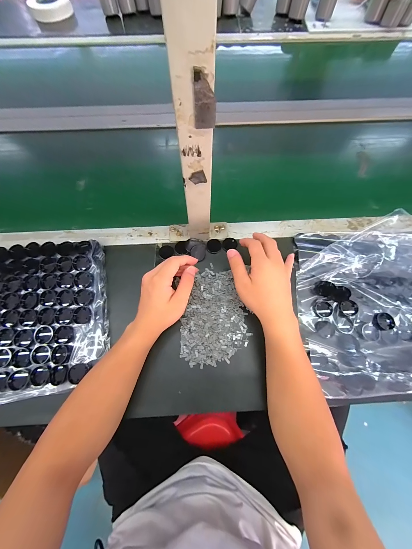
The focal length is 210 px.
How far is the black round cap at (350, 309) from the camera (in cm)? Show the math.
Edges: (339, 308), (358, 308)
Physical size ~ 3.4 cm
Size in pixels = 358 - 339 = 19 px
Distance from the camera = focal length * physical size / size in pixels = 210 * 3.4 / 19 = 37.6 cm
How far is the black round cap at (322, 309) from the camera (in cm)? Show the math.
Edges: (312, 309), (332, 309)
Physical size ~ 3.7 cm
Size in pixels = 332 - 312 = 20 px
Distance from the camera = focal length * physical size / size in pixels = 210 * 3.7 / 20 = 38.9 cm
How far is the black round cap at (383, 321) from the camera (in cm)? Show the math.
Edges: (372, 322), (395, 322)
Physical size ~ 4.1 cm
Size in pixels = 395 - 372 = 23 px
Distance from the camera = focal length * physical size / size in pixels = 210 * 4.1 / 23 = 37.4 cm
